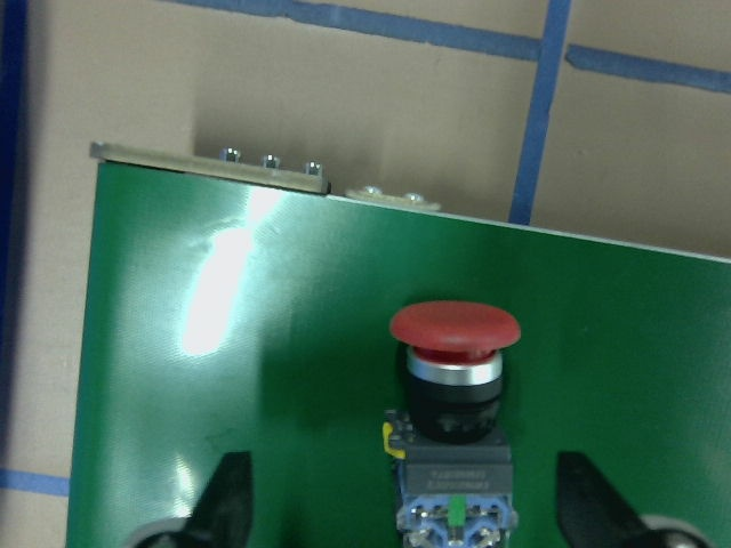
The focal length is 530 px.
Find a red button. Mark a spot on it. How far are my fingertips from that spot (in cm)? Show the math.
Where the fingertips would meet: pixel (409, 466), depth: about 16.0 cm
Red button: pixel (473, 330), depth: about 16.9 cm
Forward = object depth - fingertip depth = 16.9 - 16.0 = 0.9 cm
Right of the fingertips: about 2.1 cm
Down from the fingertips: about -4.0 cm
Straight-line distance = sqrt(forward^2 + right^2 + down^2) = sqrt(0.9^2 + 2.1^2 + (-4.0)^2) = 4.6 cm
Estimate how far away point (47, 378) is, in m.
0.26
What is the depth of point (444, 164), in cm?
24.5
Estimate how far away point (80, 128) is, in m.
0.24
